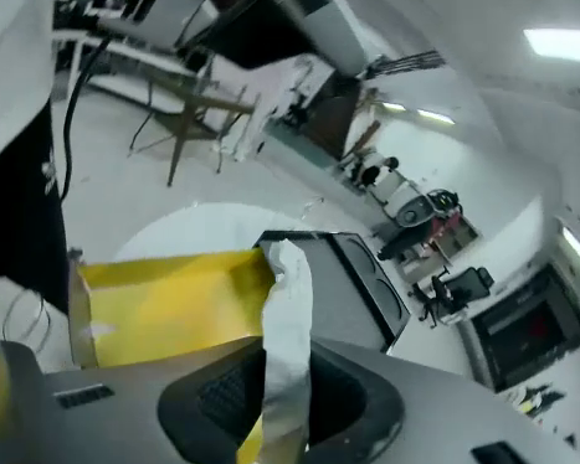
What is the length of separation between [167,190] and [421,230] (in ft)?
8.523

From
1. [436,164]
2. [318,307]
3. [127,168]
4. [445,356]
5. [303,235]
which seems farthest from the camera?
[436,164]

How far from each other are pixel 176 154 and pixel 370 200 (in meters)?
3.185

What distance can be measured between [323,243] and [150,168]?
1.499 m

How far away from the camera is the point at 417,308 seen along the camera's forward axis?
224.1 cm

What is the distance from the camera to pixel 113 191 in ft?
2.902

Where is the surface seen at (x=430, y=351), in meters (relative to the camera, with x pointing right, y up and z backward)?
(1.719, -1.430, -1.721)

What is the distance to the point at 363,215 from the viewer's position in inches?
118.72

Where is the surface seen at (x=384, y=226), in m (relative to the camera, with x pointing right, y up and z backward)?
(1.657, 0.109, -3.113)

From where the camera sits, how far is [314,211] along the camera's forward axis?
2.234 metres

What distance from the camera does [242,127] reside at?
71.23 inches

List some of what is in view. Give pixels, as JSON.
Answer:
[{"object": "yellow box", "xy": [168, 303]}]

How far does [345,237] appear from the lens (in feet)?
1.131

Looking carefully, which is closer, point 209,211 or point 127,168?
point 209,211

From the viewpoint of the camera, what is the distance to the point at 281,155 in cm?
251.4

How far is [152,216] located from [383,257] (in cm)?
251.4

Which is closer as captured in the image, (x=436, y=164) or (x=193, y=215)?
(x=193, y=215)

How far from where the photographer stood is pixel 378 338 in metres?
0.236
